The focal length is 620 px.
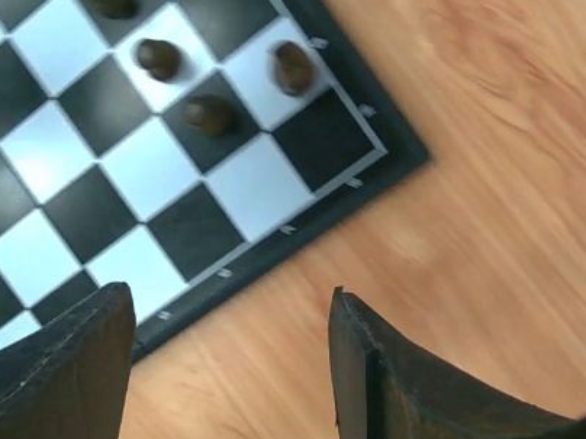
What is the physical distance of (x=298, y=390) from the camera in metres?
0.273

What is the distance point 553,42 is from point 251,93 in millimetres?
119

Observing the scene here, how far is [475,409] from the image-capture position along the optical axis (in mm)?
75

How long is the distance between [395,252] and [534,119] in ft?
0.250

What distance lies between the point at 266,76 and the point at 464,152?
0.086m

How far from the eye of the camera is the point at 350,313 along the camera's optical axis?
0.398ft

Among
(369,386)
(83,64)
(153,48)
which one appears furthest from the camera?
(83,64)

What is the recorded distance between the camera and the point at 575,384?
0.865 ft

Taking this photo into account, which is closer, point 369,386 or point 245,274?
point 369,386

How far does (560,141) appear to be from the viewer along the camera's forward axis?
25.3 centimetres

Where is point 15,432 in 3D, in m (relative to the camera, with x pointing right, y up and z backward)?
(-0.034, -0.026, -0.075)

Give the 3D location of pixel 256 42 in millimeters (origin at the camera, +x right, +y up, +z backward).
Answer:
(-15, 69, -242)

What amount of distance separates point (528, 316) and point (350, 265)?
7.6 centimetres

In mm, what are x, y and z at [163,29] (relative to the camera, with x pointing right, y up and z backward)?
(-52, 75, -243)

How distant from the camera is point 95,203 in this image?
253mm

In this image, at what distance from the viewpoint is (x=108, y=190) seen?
252 mm

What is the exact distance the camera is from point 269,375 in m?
0.273

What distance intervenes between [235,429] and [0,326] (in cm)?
11.3

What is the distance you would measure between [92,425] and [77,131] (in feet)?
0.553

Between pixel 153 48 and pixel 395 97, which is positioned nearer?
pixel 153 48

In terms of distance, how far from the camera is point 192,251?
0.829 ft

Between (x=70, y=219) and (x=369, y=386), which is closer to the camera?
(x=369, y=386)

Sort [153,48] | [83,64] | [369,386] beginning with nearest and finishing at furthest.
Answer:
[369,386]
[153,48]
[83,64]
